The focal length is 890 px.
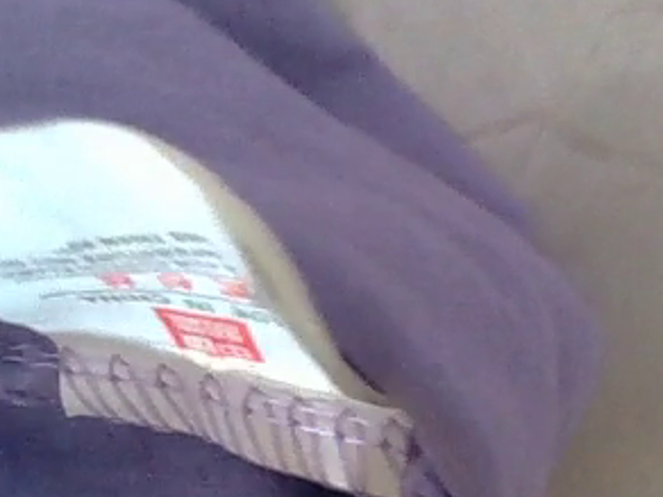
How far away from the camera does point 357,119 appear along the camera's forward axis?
4.13 inches

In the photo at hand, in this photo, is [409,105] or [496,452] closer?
[496,452]

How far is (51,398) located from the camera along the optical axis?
101mm

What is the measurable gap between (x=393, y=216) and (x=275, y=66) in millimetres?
26

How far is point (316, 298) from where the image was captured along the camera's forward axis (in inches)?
3.28

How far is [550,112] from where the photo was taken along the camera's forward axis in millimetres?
101

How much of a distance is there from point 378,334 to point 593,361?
32 millimetres

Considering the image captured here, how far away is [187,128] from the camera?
0.308 ft

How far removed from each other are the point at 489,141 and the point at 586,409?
0.109 ft

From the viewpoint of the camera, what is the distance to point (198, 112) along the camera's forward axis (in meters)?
0.095

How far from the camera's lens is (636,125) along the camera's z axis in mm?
98

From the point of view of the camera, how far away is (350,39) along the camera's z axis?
0.105 meters

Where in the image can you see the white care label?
(30,237)

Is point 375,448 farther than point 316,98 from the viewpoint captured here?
No

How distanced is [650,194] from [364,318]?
3.8cm

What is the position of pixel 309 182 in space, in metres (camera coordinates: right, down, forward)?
(-0.002, -0.007, 0.092)

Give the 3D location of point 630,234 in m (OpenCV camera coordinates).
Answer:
(0.034, -0.002, 0.099)
